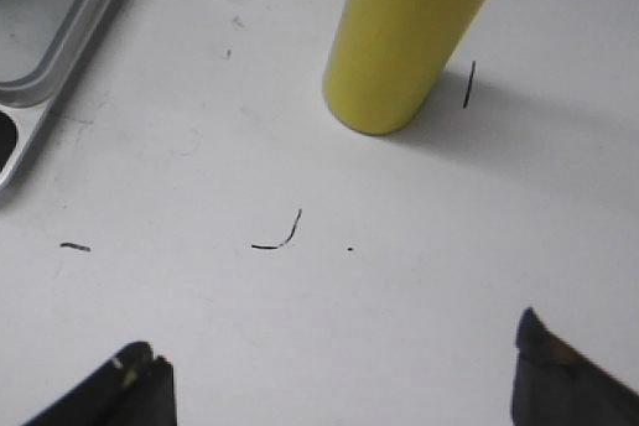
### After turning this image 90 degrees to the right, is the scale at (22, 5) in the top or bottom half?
top

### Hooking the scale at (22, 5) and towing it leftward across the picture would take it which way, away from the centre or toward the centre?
away from the centre

